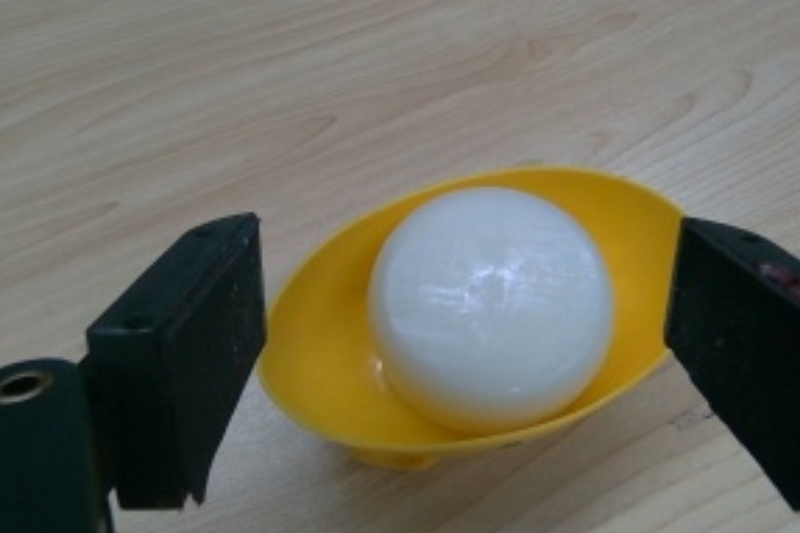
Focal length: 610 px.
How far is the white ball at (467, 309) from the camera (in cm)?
15.8
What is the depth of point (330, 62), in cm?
29.0
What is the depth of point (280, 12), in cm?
31.0
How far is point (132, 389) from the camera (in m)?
0.067
